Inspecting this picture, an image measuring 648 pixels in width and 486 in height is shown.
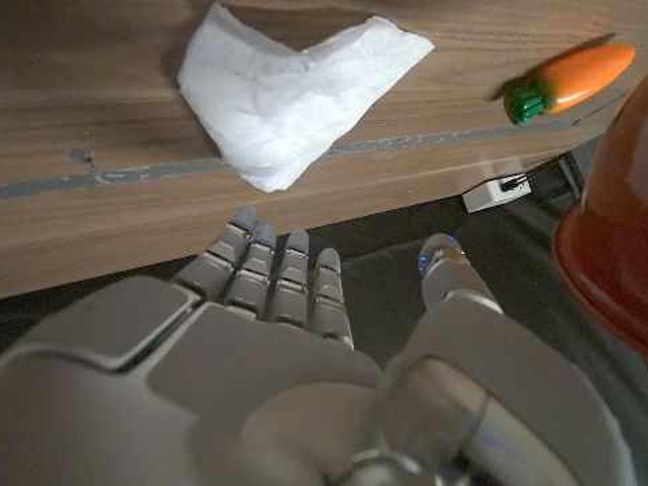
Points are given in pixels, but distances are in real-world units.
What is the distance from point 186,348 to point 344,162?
0.28 meters

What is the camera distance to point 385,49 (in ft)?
0.57

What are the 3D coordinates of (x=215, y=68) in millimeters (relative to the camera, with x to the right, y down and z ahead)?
(-49, -72, 135)

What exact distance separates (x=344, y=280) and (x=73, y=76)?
445mm

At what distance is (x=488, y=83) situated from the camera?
257 mm

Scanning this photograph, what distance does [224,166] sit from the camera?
9.45 inches

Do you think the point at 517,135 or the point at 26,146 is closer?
the point at 26,146

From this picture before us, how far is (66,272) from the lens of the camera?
34.3 centimetres

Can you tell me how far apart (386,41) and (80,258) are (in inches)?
13.98

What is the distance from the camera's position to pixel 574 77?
0.845 feet

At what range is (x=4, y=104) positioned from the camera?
0.432ft

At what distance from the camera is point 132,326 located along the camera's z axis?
6.0 centimetres

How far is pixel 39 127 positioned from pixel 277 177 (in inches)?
5.56

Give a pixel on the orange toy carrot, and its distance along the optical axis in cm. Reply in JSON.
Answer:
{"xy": [570, 77], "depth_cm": 25.8}

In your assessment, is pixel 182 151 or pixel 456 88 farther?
pixel 456 88

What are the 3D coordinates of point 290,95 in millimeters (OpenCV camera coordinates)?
(-19, -75, 168)

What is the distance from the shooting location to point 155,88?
150 mm

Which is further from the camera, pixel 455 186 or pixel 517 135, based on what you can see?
pixel 455 186

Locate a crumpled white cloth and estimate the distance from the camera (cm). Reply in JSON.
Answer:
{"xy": [289, 81], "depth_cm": 15.8}
